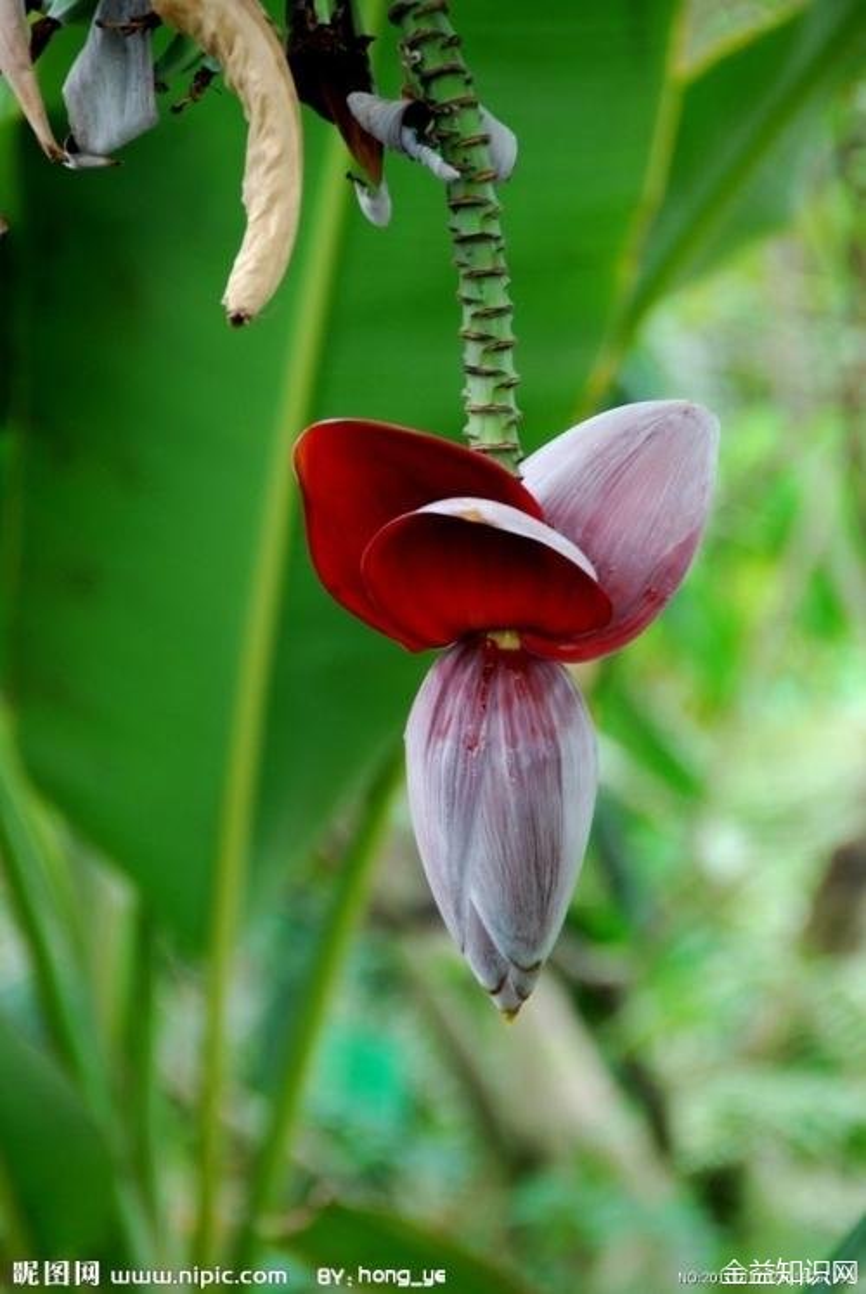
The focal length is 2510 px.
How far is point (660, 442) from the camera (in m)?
1.192
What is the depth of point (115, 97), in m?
1.214
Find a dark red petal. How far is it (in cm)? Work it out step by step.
Position in the image: (480, 575)
Edges: (362, 562), (607, 595)
Span in pixels = √((607 - 362)² + (595 - 562)²) = 247 px
Real span ≈ 11.5 cm
Depth = focal length × real span / span in pixels = 2510 × 11.5 / 247 = 116.9 cm
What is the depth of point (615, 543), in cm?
118.5
